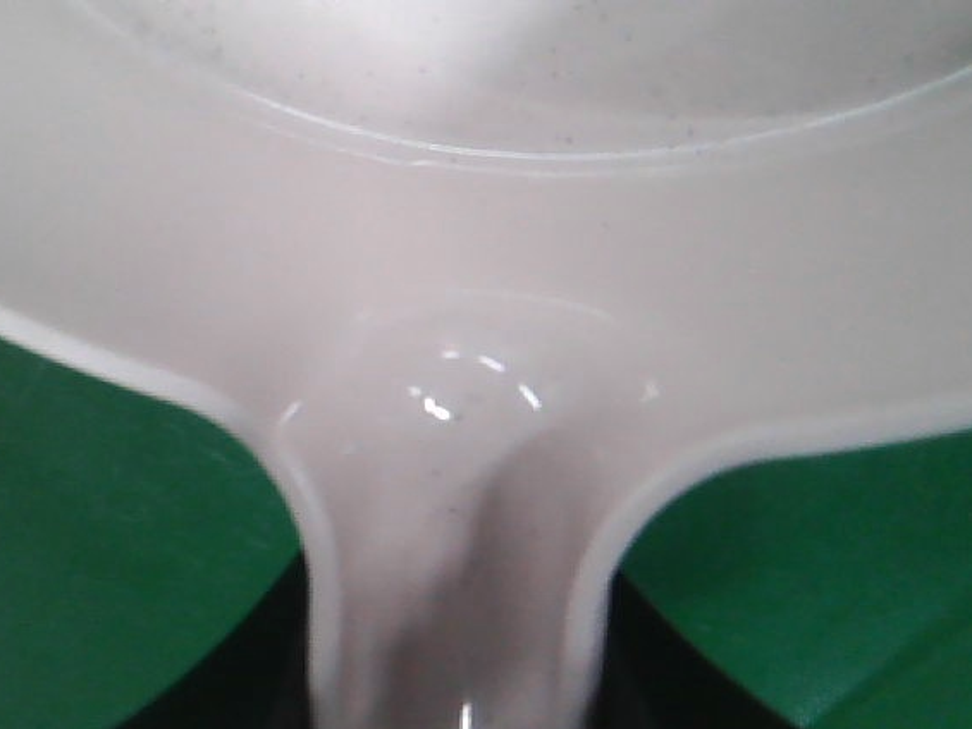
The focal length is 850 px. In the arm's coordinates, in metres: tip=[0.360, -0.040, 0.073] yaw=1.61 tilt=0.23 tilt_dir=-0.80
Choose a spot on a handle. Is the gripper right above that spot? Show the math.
Handle: pixel (448, 654)
Where the gripper would land: (449, 588)
Offset right in the picture ≈ 0.002 m
Offset up in the picture ≈ 0.011 m, after correcting for the viewing angle (in raw pixels, the point is below the landing spot)
Picture right, in the arm's axes = (cos(yaw), sin(yaw)) = (cos(1.61), sin(1.61)) = (-0.039, 0.999)
Picture up, in the arm's axes = (-sin(yaw), cos(yaw)) = (-0.999, -0.039)
Move = offset right * picture right + offset up * picture up = 0.002 * (-0.039, 0.999) + 0.011 * (-0.999, -0.039) = (-0.011, 0.002) m
Goal = tip + move = (0.360, -0.040) + (-0.011, 0.002) = (0.349, -0.038) m
Length of the move = sqrt((-0.011)^2 + 0.002^2) = 0.011 m
Lined up (within 0.02 m)? 0.011 < 0.02, so yes
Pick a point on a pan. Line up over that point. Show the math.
Pan: pixel (473, 207)
Where the gripper would land: (449, 588)
Offset right in the picture ≈ -0.002 m
Offset up in the picture ≈ 0.044 m
Picture right, in the arm's axes = (cos(yaw), sin(yaw)) = (cos(1.61), sin(1.61)) = (-0.039, 0.999)
Picture up, in the arm's axes = (-sin(yaw), cos(yaw)) = (-0.999, -0.039)
Move = offset right * picture right + offset up * picture up = -0.002 * (-0.039, 0.999) + 0.044 * (-0.999, -0.039) = (-0.044, -0.004) m
Goal = tip + move = (0.360, -0.040) + (-0.044, -0.004) = (0.316, -0.044) m
Length of the move = sqrt((-0.044)^2 + (-0.004)^2) = 0.044 m
Lined up before moving (within 0.02 m)? 0.044 >= 0.02, so no
